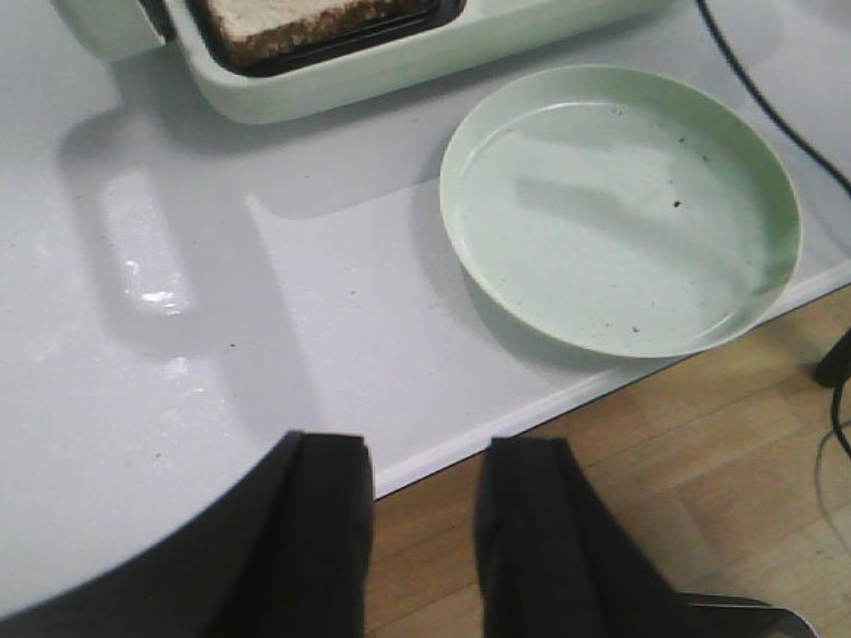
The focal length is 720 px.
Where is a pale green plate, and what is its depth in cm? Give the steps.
Position in the image: (619, 211)
Endpoints: (442, 176), (799, 247)
Span in the image = sqrt((799 - 442)^2 + (247 - 176)^2) = 364 px
Real span: about 18.1 cm
Depth = focal length * real span / span in the image = 720 * 18.1 / 364 = 35.8 cm
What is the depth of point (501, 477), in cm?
10.1
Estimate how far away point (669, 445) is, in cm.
113.5
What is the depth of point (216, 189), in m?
0.384
